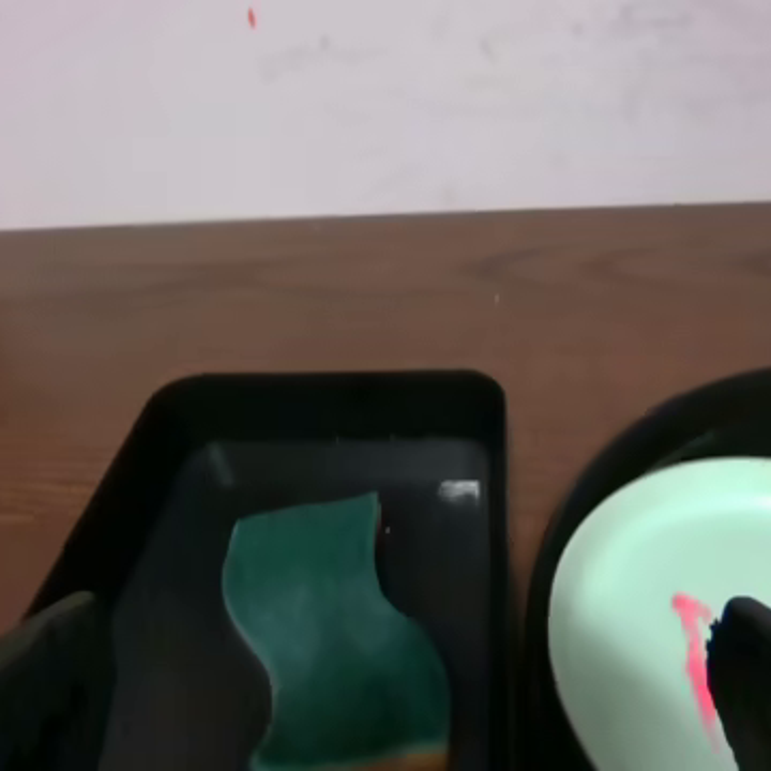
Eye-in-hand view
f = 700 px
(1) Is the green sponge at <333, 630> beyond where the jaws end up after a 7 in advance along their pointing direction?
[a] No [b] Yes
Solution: [a]
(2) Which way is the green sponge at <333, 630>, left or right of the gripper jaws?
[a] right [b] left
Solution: [b]
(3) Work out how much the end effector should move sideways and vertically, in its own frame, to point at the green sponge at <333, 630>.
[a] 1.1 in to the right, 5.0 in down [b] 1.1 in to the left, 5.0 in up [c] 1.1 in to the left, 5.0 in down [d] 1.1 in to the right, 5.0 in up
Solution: [c]
